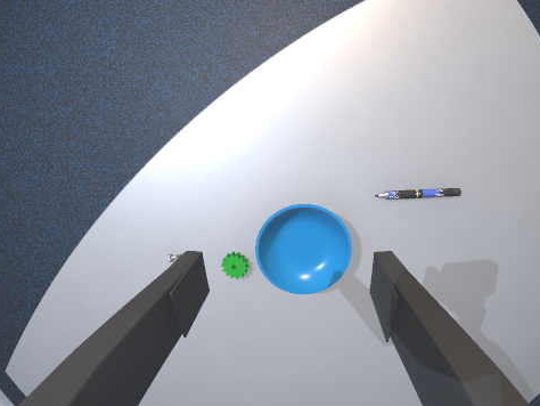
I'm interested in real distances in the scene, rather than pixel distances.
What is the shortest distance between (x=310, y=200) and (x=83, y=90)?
1231 mm

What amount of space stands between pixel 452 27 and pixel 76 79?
1388 millimetres

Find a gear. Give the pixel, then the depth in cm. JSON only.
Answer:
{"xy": [235, 265], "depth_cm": 28.8}

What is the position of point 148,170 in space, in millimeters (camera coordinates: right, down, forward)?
(-139, -36, 289)

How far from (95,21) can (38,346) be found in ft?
4.259

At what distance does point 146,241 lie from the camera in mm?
303

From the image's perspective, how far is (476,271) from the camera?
0.276m

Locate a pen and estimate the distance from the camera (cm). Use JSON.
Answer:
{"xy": [419, 193], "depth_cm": 25.8}

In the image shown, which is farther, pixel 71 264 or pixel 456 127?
pixel 71 264

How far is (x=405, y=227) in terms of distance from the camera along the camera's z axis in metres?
0.275

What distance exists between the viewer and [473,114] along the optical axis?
244 millimetres

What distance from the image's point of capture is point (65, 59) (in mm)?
946

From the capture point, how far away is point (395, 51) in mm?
243

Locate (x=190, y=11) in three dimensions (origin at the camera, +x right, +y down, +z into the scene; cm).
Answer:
(-34.4, -75.1, 87.4)

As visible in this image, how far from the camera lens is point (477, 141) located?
0.818 feet

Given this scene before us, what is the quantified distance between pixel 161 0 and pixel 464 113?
1203 millimetres

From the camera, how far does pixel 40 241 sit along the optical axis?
1117 mm

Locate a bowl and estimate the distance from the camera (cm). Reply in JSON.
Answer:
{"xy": [303, 249], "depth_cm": 28.4}

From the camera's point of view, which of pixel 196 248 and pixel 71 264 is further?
pixel 71 264
